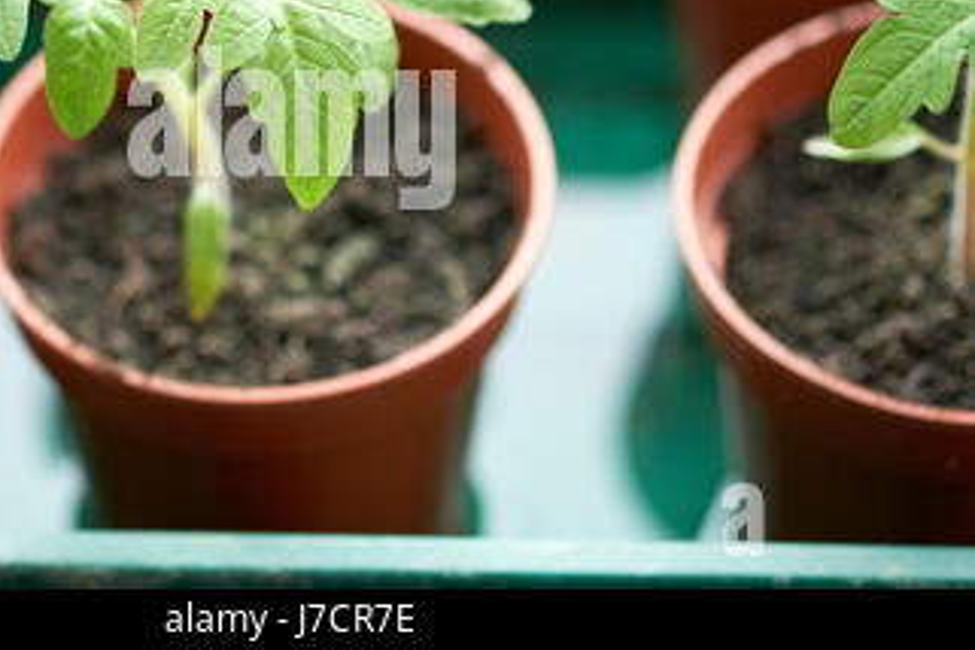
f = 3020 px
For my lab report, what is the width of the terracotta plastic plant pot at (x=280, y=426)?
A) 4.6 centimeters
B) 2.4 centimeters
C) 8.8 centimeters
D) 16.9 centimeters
C
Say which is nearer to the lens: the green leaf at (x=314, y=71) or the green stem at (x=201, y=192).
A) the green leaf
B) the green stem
A
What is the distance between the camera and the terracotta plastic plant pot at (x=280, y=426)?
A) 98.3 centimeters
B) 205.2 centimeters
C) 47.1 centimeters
C
